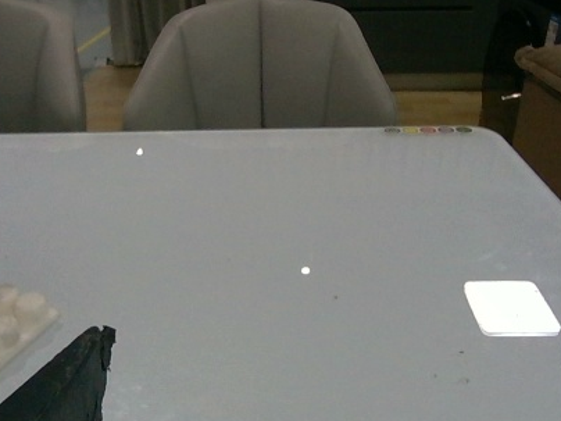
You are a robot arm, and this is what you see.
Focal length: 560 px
distance from camera to the surface at (329,266) in cm? 57.1
What distance is the surface at (271,213) from the camera at in cm? 66.3
How far off is the surface at (239,353) from whoever took this picture in cm? 46.2
From the camera's point of view, which is nearer: the surface at (157,56) or the surface at (227,218)? surface at (227,218)
In this picture, how far from the camera is the surface at (422,266) in cm? 57.2
Give me the direct distance from the surface at (271,213) to the surface at (157,56). Report lengths in cm. 40.5
